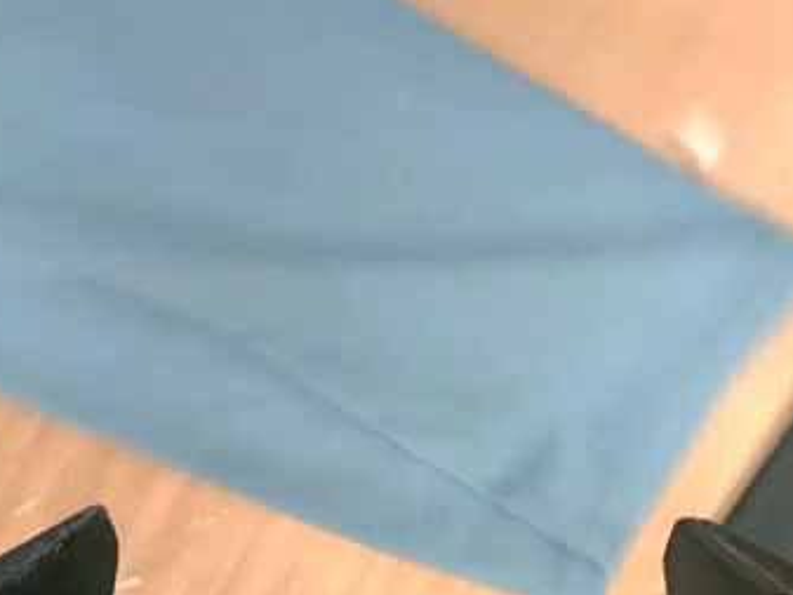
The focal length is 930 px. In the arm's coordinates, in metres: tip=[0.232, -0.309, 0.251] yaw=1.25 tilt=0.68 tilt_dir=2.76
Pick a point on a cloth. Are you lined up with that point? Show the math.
Cloth: pixel (36, 116)
Spot straight below the gripper: (375, 347)
Gap right in the picture ~ -0.130 m
Gap up in the picture ~ 0.091 m
Picture right, in the arm's axes = (cos(yaw), sin(yaw)) = (cos(1.25), sin(1.25)) = (0.315, 0.949)
Picture up, in the arm's axes = (-sin(yaw), cos(yaw)) = (-0.949, 0.315)
Move = gap right * picture right + gap up * picture up = -0.130 * (0.315, 0.949) + 0.091 * (-0.949, 0.315) = (-0.127, -0.095) m
Target = tip + move = (0.232, -0.309) + (-0.127, -0.095) = (0.105, -0.404) m
Length of the move = sqrt((-0.127)**2 + (-0.095)**2) = 0.159 m
Lined up (within 0.02 m)? 0.159 >= 0.02, so no
